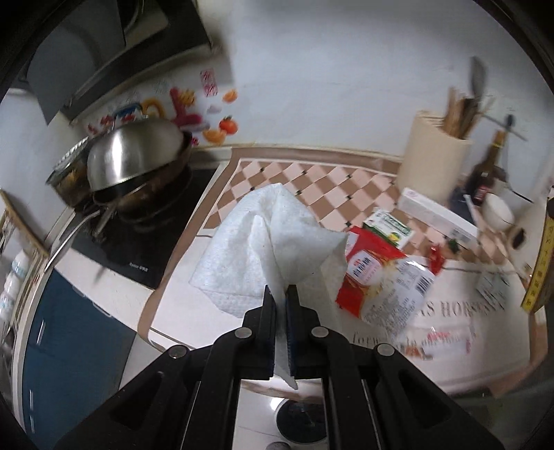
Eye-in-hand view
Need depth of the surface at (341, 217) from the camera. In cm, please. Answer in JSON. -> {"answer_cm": 45.3}
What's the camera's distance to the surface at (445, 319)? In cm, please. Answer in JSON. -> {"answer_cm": 28.4}
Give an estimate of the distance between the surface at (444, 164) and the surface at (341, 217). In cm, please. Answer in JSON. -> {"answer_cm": 27.5}
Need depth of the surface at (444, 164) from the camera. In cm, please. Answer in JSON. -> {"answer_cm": 34.2}
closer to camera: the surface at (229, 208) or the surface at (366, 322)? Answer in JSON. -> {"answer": "surface at (366, 322)"}
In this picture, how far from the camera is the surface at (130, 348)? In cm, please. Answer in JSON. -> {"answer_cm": 100.8}
